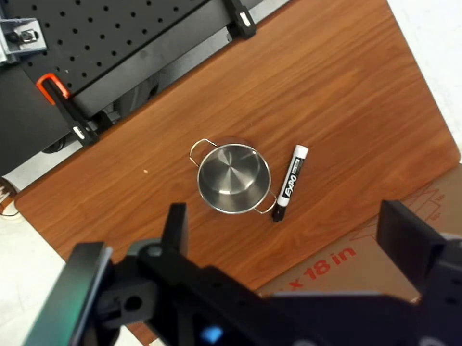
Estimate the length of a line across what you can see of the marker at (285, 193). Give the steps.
True size ≈ 12.3 cm
Edge pixels: (276, 222), (302, 146)
Apparent size = √((302 - 276)² + (222 - 146)²) = 80 px
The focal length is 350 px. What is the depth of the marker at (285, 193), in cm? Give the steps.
Distance from the camera = focal length · true size / apparent size = 350 · 12.3 / 80 = 53.8 cm
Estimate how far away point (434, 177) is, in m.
0.545
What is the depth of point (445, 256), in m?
0.112
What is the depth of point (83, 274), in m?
0.100
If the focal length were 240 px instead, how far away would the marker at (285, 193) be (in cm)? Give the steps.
Distance from the camera = focal length · true size / apparent size = 240 · 12.3 / 80 = 36.9 cm
